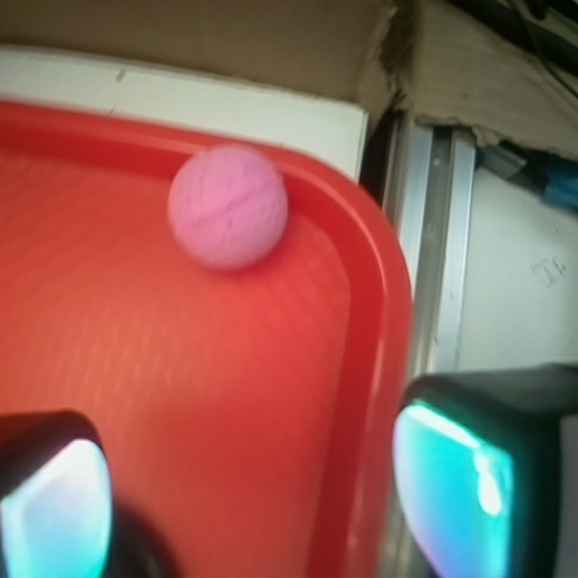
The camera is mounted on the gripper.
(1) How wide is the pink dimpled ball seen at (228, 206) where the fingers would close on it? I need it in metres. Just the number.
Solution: 0.04
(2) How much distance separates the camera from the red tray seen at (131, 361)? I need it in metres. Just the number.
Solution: 0.15
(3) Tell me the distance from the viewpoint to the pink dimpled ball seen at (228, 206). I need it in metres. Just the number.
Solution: 0.12
